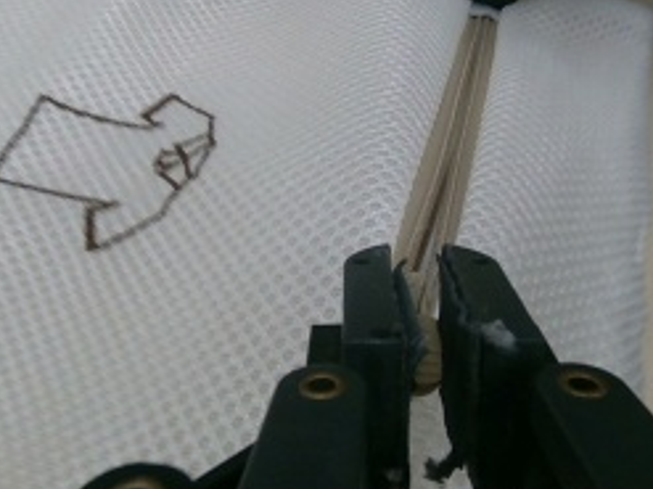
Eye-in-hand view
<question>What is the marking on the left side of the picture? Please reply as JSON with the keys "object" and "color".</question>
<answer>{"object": "angular stitched outline on the fabric", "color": "brown"}</answer>
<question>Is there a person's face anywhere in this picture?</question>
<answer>No, there isn't.</answer>
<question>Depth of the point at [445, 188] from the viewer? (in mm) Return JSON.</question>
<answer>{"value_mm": 188}</answer>
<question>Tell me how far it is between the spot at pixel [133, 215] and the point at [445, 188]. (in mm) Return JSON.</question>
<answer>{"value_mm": 98}</answer>
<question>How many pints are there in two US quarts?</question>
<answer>Four pints</answer>
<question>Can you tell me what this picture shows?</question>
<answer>A black gripper is positioned around one end of a long, beige, stick-like object lying on white mesh fabric with a brown stitched outline on it.</answer>
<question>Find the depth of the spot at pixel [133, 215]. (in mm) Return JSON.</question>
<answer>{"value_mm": 179}</answer>
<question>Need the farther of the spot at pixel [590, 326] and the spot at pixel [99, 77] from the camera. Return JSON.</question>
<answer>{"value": "spot at pixel [99, 77]"}</answer>
